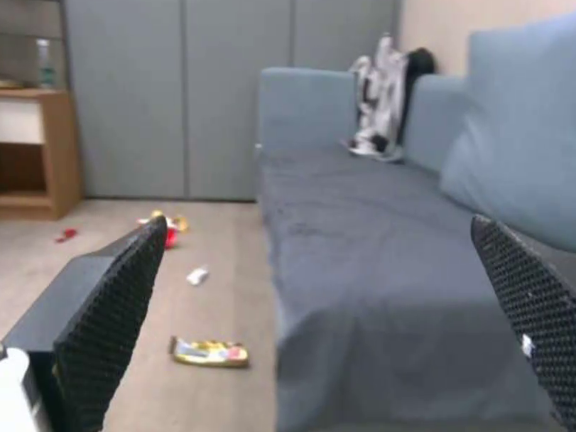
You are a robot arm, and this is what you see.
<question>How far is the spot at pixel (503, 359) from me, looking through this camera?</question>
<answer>around 0.455 meters</answer>
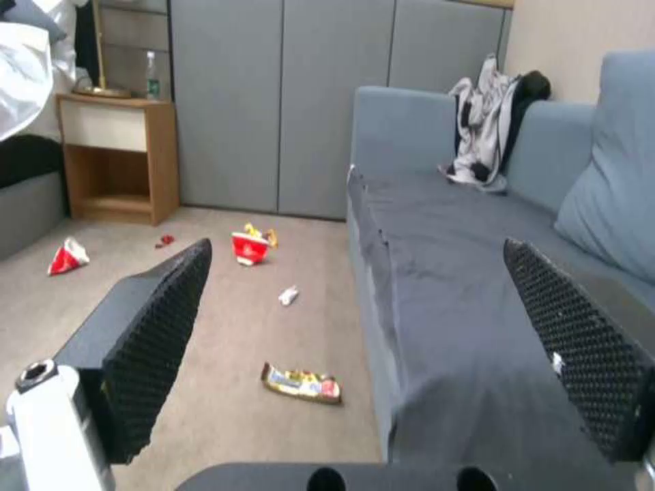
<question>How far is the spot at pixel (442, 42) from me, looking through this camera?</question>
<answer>around 1.705 meters</answer>
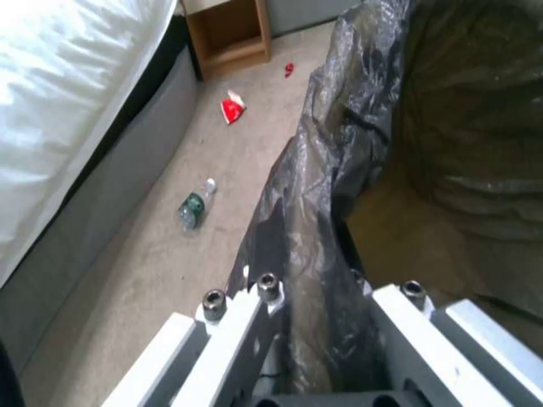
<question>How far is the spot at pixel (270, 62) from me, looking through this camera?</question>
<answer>around 1.575 meters</answer>
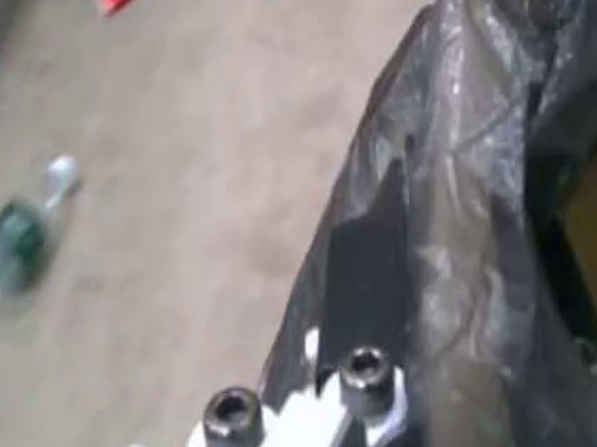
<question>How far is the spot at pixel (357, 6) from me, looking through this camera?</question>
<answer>around 0.973 meters</answer>
